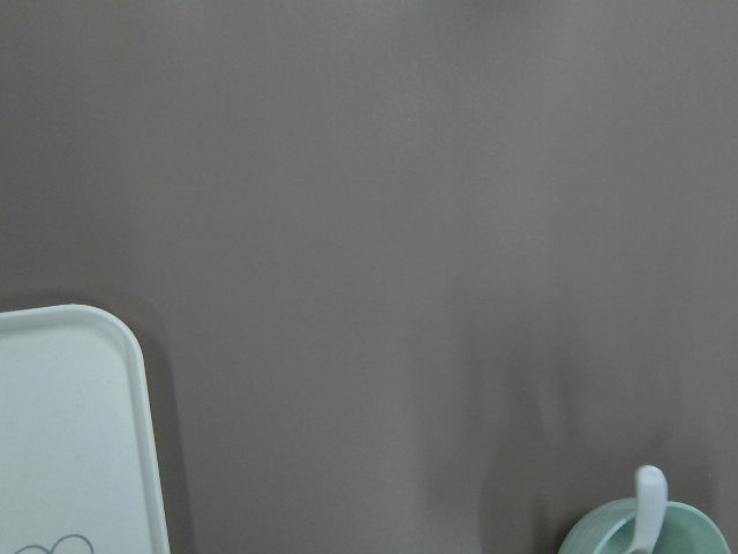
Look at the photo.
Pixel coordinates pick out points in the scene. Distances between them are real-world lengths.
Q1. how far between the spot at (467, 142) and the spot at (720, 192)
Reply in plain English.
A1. Measured point to point, the spot at (467, 142) and the spot at (720, 192) are 24.2 cm apart.

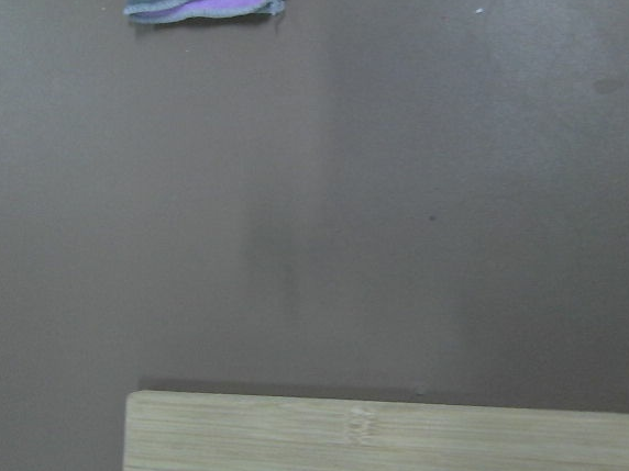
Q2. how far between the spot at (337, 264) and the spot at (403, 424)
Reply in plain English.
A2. Measured point to point, the spot at (337, 264) and the spot at (403, 424) are 9.5 cm apart.

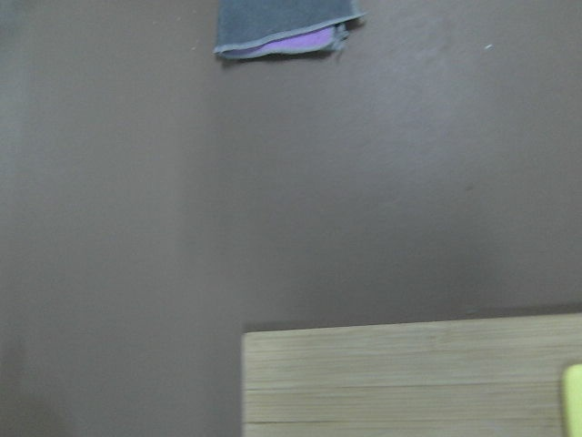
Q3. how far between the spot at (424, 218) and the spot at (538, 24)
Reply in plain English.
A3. Measured point to point, the spot at (424, 218) and the spot at (538, 24) are 19.2 cm apart.

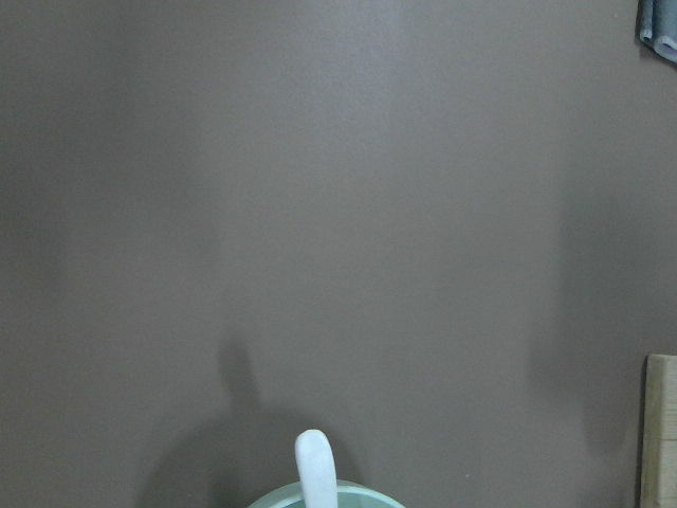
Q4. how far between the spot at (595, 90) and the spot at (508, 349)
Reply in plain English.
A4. Measured point to point, the spot at (595, 90) and the spot at (508, 349) are 21.8 cm apart.

